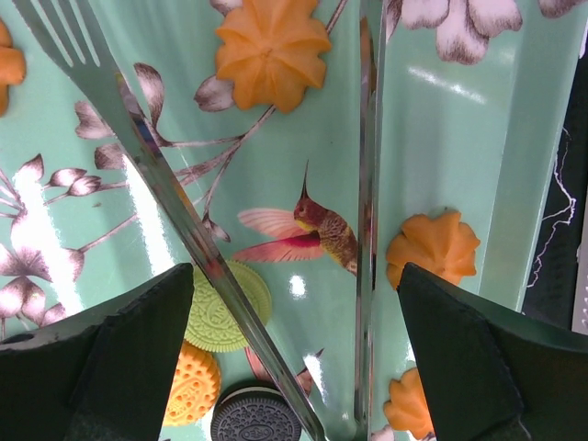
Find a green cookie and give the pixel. (221,308)
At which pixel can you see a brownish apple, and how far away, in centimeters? brownish apple not found
